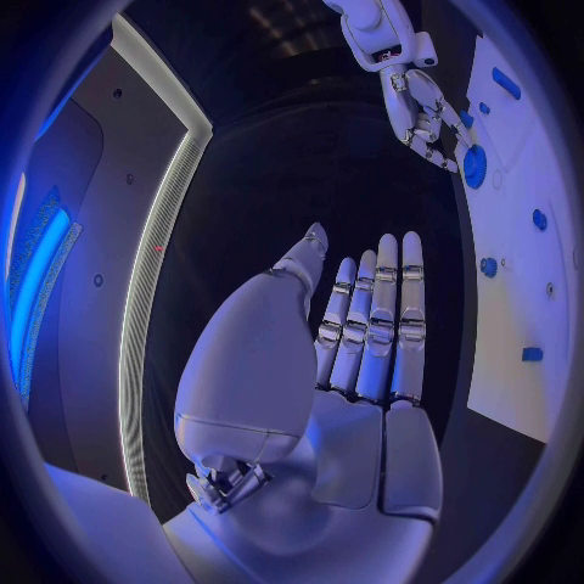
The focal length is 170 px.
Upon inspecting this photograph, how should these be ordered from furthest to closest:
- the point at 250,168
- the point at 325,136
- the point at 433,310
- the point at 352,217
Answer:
the point at 250,168, the point at 325,136, the point at 352,217, the point at 433,310

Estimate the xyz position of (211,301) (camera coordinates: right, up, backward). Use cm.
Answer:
(-35.4, -3.0, -65.3)

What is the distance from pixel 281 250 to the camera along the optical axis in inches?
21.94

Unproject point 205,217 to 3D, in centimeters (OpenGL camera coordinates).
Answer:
(-50.0, 33.7, -81.4)

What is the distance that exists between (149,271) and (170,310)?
14.60 inches

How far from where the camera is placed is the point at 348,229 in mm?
472

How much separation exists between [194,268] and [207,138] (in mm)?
1095

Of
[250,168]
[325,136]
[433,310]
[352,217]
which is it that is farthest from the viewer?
[250,168]

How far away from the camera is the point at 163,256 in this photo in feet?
3.146

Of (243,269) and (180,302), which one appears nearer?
(243,269)

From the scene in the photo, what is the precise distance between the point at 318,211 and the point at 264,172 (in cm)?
34.6

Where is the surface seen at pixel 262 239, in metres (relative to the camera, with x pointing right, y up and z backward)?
(-0.119, 0.159, -0.599)

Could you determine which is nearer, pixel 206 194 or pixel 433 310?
pixel 433 310

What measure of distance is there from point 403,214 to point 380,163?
0.186m

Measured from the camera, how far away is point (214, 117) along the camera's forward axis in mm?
1035

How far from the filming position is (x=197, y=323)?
666 millimetres

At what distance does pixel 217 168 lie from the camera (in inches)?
35.21

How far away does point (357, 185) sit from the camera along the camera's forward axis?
48.7 cm

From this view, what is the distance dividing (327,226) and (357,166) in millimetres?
225

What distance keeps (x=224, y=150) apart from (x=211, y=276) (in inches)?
30.38

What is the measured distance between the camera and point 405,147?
44.2cm

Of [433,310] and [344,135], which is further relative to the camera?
[344,135]

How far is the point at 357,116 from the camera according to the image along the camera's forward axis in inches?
21.48
